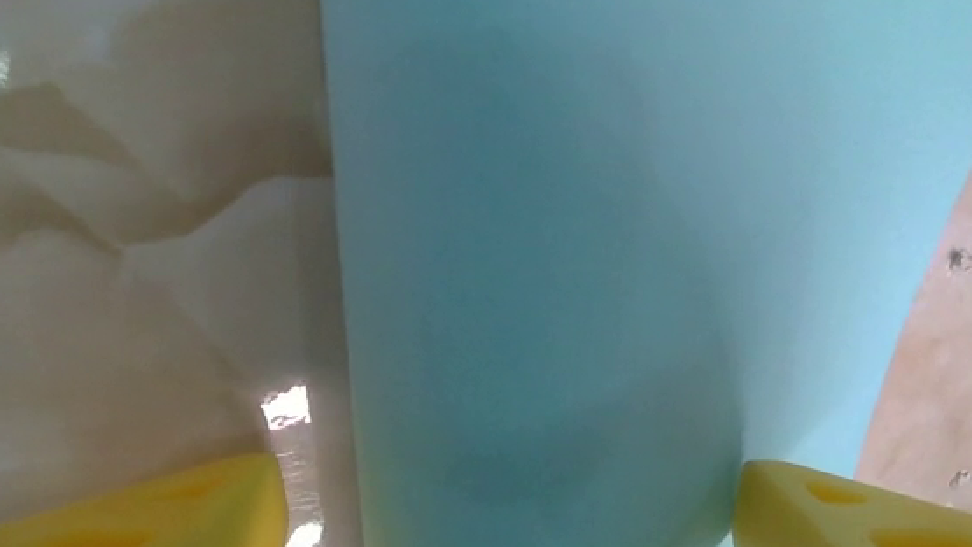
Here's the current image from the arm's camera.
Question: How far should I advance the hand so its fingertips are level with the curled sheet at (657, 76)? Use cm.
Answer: Approx. 3.3 cm.

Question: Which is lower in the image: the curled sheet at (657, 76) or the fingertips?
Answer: The fingertips.

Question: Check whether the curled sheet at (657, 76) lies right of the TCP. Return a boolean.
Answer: True

